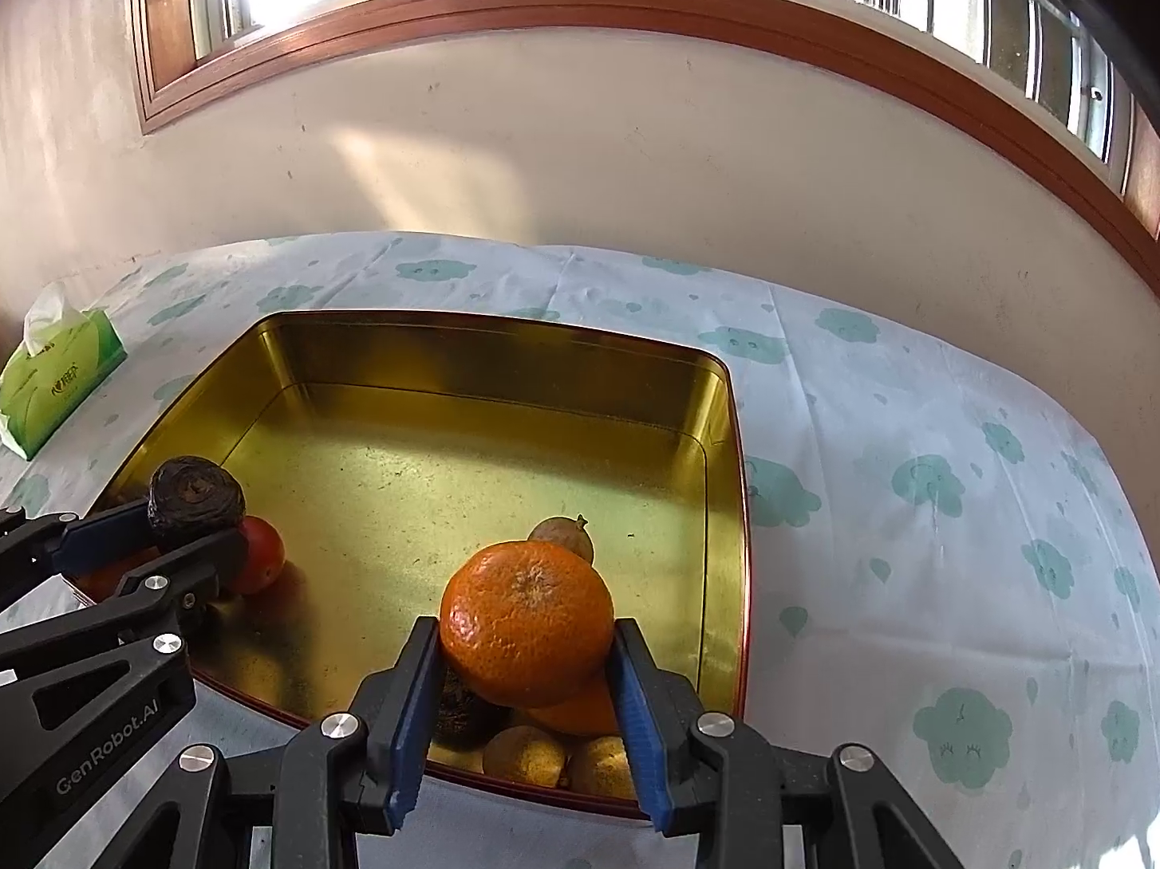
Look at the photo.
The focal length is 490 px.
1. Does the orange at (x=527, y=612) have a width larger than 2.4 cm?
yes
